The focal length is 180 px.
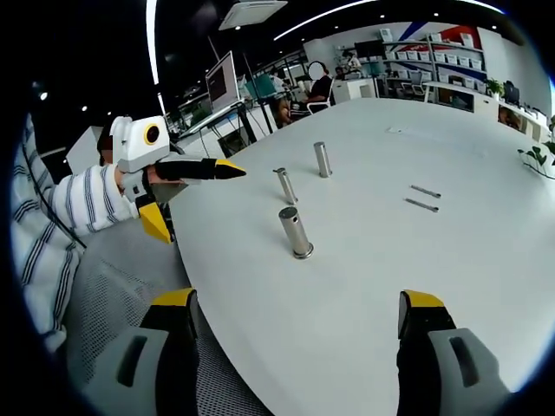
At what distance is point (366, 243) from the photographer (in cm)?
20.2

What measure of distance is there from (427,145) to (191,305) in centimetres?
49.8

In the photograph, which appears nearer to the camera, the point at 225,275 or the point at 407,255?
the point at 407,255

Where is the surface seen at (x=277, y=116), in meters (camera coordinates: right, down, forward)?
(-0.150, -1.241, 2.151)

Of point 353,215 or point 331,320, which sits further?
point 353,215

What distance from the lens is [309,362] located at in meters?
0.122

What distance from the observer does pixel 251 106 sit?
185.4cm

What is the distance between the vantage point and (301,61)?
14.548ft

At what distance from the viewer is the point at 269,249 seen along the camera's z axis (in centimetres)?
24.4

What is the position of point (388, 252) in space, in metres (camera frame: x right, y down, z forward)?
(0.111, 0.045, 0.182)

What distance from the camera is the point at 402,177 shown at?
26.7 centimetres

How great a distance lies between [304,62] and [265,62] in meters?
4.436

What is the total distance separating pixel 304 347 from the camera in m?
0.135

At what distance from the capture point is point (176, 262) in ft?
0.982

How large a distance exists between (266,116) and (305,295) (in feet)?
6.582

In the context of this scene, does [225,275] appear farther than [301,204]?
No

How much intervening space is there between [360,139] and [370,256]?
34.8 centimetres

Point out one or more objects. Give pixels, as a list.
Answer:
- striped sleeve (69, 208)
